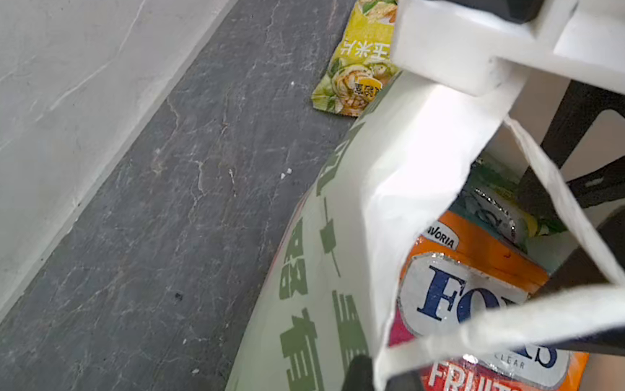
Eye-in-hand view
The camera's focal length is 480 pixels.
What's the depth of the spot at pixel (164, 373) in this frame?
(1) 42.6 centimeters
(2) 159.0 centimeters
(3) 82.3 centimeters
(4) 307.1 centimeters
(1)

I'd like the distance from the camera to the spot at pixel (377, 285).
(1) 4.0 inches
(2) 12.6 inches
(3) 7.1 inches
(1)

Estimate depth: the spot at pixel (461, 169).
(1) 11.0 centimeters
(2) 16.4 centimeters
(1)

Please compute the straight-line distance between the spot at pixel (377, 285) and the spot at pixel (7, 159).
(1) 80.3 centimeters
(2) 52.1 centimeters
(2)

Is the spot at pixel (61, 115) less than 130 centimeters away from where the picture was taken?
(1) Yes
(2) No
(1)

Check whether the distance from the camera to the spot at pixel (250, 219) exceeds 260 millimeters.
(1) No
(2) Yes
(2)

